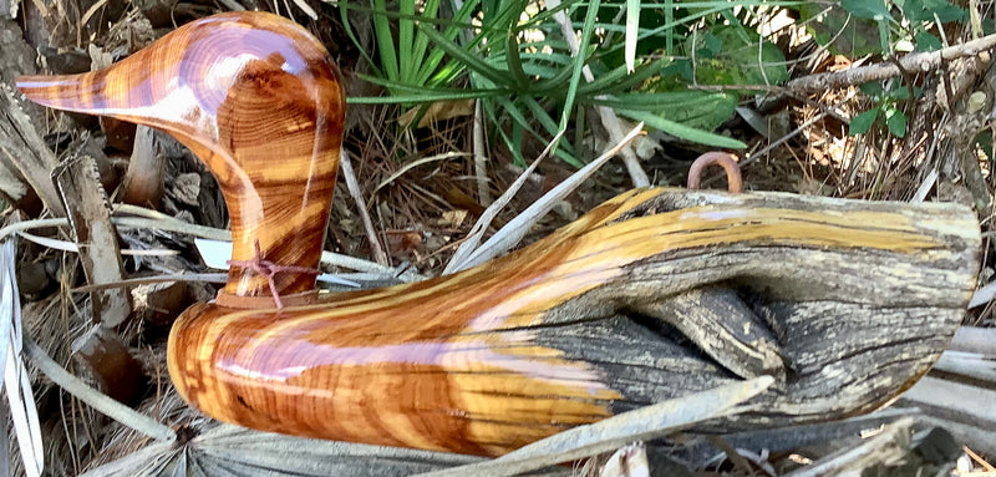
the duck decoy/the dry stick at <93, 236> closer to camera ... the duck decoy
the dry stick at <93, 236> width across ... 24mm
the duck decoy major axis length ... 397mm
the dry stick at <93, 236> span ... 99mm
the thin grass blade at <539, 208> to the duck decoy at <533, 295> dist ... 117mm
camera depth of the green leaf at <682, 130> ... 550mm
